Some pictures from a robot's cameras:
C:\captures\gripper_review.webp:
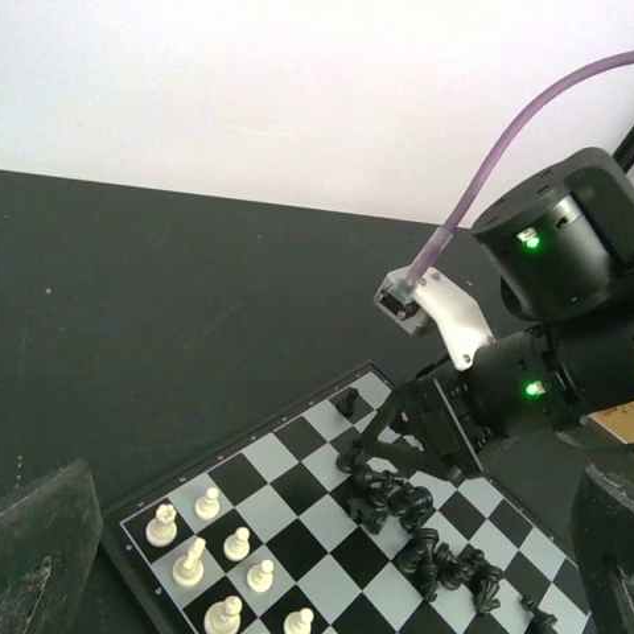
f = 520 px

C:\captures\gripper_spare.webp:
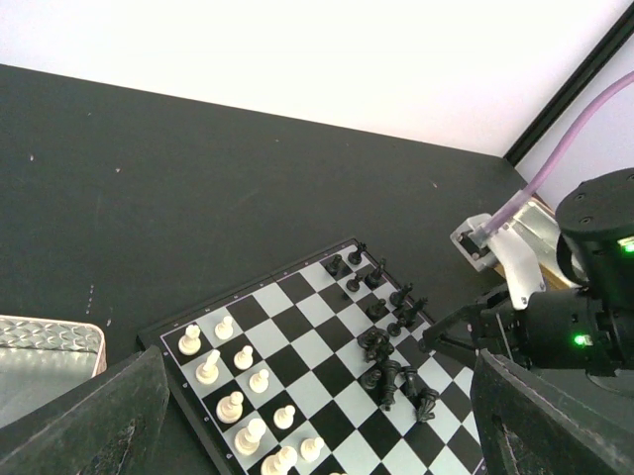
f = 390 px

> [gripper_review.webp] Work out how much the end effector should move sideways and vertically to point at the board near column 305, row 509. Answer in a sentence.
Depth aside, aligning with the board near column 305, row 509 needs a move of 2.3 cm left and 20.5 cm down.
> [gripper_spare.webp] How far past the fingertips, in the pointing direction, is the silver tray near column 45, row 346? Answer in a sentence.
The forward distance from the fingertips along the tool axis to the silver tray near column 45, row 346 is 15.6 cm.
